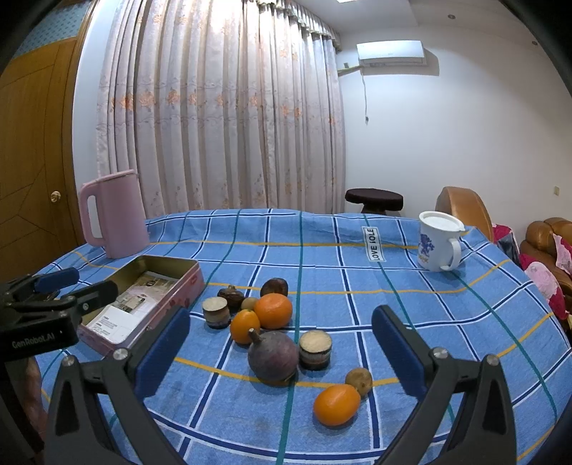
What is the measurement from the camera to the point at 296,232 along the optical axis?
482 mm

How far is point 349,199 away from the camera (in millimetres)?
2101

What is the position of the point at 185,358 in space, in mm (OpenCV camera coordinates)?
(-106, 128, 208)

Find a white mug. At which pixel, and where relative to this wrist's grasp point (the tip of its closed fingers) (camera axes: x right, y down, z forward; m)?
(438, 241), offset (0.289, -0.042, 0.193)

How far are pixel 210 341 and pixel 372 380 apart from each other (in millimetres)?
184

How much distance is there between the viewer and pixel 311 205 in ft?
7.307

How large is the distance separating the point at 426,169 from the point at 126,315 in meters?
2.697

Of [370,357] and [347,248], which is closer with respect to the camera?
[370,357]

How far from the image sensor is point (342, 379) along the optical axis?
181mm

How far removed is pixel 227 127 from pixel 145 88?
63.4 cm

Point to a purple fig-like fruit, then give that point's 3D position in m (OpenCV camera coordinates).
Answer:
[274,358], at (-0.005, 0.099, 0.173)

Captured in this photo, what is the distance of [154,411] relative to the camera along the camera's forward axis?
0.448 feet

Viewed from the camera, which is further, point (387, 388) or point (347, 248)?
point (347, 248)

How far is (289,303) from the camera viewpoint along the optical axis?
10.27 inches

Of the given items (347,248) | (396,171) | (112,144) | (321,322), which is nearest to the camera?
(321,322)

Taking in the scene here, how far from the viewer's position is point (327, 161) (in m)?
2.224

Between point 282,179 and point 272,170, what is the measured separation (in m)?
0.190

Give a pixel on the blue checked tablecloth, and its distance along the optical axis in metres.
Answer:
[358, 272], 0.370 metres

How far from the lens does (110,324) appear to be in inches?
9.39

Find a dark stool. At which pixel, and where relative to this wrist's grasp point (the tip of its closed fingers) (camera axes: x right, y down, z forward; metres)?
(374,200), offset (0.903, -0.456, 1.794)

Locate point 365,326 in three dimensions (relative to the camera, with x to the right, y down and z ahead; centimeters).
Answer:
(10.7, 10.1, 24.3)
